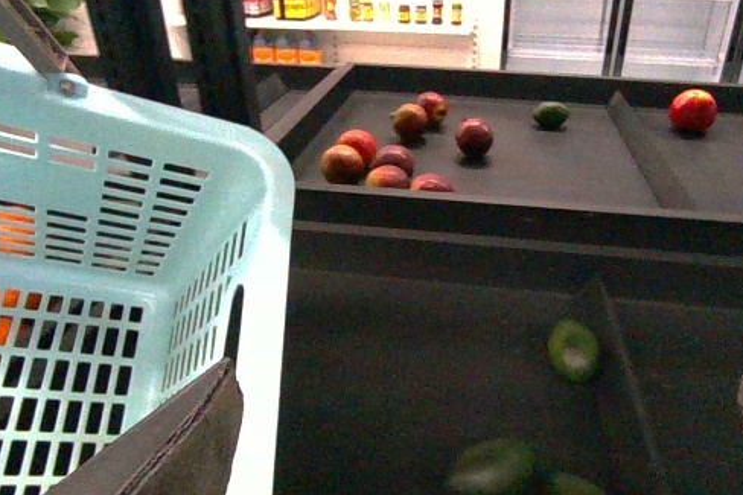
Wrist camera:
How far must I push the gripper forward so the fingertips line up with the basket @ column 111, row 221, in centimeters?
Approximately 27.1cm
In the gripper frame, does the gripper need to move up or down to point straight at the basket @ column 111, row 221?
Down
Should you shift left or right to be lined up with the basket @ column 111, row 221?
Left
